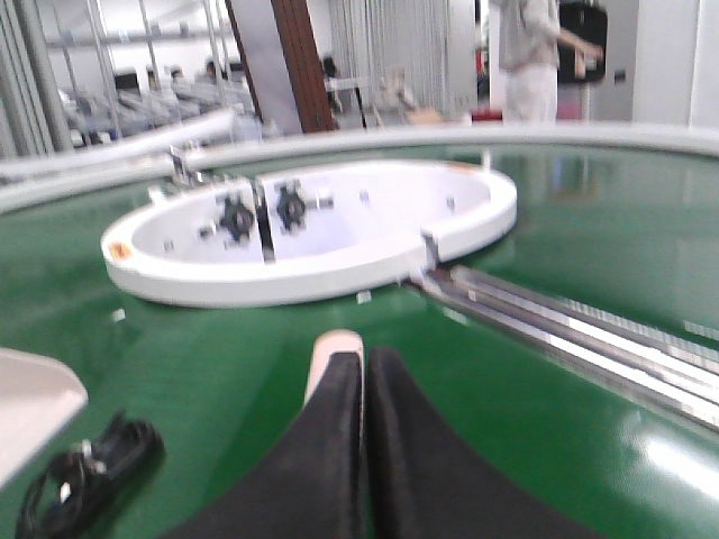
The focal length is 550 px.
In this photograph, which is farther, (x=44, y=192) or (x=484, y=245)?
(x=44, y=192)

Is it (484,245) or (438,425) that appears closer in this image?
(438,425)

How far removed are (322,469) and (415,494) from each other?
1.3cm

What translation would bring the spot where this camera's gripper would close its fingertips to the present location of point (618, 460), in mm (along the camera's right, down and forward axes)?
(163, 103, 236)

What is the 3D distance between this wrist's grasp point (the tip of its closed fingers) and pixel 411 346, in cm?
40.4

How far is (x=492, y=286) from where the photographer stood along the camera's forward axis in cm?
63.0

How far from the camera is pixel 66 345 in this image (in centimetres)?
58.5

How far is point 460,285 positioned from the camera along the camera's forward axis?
2.101ft

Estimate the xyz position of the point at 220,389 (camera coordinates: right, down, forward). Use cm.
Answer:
(-12.1, 11.8, 47.9)

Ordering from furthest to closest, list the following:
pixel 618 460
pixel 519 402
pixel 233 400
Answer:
pixel 233 400
pixel 519 402
pixel 618 460

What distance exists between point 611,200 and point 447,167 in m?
0.30

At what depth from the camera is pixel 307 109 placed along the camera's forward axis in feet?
6.66

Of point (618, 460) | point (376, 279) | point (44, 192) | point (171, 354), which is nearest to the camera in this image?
point (618, 460)

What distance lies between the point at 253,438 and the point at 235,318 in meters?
0.21

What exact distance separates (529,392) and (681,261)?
1.092 feet

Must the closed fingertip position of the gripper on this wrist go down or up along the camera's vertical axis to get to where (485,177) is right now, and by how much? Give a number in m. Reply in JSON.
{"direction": "up", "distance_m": 0.156}

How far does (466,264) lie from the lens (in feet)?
2.32

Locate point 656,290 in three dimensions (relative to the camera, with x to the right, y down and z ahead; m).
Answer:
(0.306, 0.040, 0.581)

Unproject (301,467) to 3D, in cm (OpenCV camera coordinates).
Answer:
(-0.8, 2.8, 7.3)

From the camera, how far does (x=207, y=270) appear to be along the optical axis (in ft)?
2.12

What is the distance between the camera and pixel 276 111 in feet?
7.26

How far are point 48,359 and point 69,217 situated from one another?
2.118ft

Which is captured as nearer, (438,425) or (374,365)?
(438,425)

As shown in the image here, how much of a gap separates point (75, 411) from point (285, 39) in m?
1.70

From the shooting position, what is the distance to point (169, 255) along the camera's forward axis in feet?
3.07

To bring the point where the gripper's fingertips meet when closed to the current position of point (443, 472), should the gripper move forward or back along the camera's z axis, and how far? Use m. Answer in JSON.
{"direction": "back", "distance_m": 0.048}

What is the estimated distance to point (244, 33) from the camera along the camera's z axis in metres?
2.20
